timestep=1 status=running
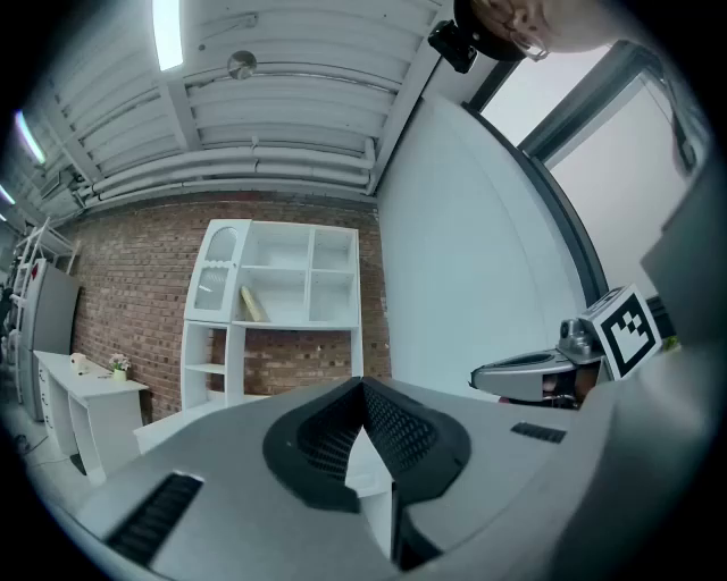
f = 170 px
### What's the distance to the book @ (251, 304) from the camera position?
84.8 cm

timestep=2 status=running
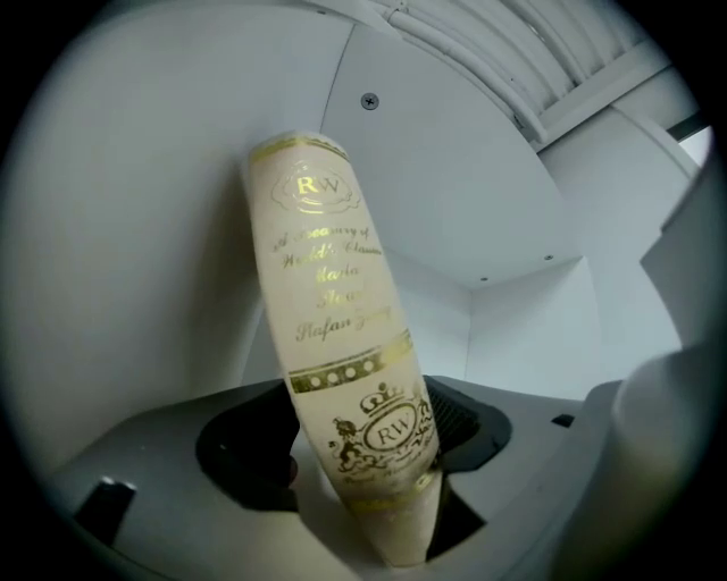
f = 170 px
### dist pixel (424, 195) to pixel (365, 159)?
7.7 cm

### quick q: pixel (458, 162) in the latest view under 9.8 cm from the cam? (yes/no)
No

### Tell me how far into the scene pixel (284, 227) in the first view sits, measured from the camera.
101.7 cm

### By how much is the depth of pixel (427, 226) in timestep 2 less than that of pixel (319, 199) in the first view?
128.9 cm

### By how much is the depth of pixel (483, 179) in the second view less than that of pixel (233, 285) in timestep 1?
66.0 cm

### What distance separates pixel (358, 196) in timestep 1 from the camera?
163.3 cm

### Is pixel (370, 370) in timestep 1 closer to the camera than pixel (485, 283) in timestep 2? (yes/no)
No

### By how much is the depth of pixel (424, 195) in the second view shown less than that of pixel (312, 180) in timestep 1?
118.2 cm

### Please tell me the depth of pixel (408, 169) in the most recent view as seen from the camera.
15.2 cm

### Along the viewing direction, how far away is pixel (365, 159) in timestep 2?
15.2 cm

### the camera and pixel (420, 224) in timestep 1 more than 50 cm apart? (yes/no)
Yes

